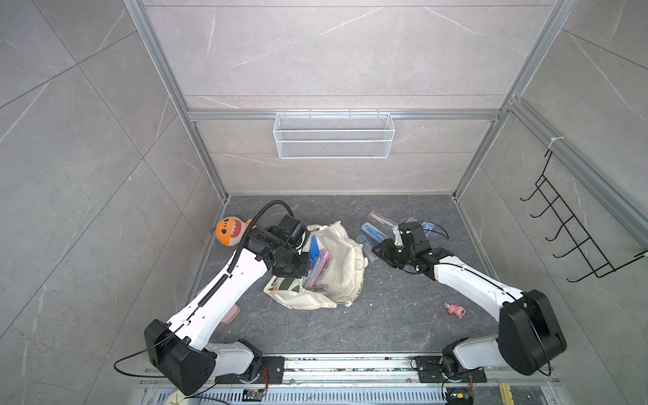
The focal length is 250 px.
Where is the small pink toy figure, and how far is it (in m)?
(456, 309), 0.842 m
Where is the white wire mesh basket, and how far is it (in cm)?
(326, 141), 100.7 cm
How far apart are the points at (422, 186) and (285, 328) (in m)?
0.91
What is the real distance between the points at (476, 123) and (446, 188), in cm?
36.2
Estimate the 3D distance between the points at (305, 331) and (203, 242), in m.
0.61
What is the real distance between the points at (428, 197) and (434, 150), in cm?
24.7
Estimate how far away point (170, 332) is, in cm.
43.3
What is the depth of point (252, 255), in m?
0.48
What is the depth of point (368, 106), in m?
0.93
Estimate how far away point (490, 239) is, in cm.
103.9
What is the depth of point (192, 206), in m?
1.01
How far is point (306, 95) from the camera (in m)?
0.89
